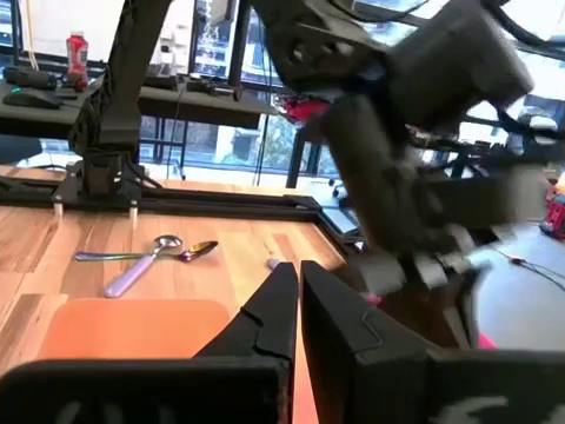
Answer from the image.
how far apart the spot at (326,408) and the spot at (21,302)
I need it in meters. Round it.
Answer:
0.39 m
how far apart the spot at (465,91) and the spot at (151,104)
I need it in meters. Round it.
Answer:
0.80 m
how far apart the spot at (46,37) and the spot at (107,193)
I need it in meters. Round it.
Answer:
2.65 m
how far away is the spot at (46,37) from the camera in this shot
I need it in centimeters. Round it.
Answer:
252 cm
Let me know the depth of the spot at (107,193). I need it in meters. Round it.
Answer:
0.58 m
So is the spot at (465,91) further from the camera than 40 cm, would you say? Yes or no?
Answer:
no
